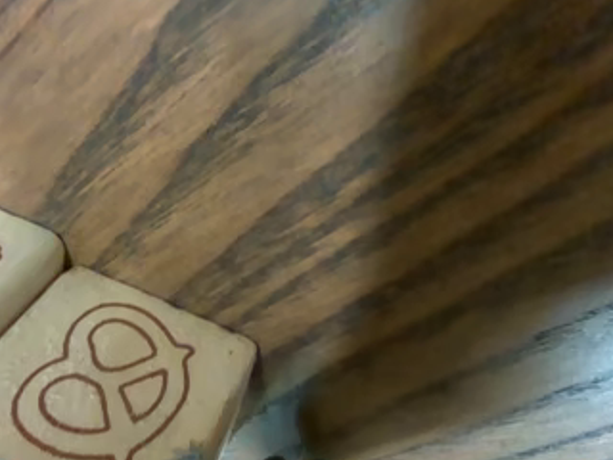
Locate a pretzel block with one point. (100,391)
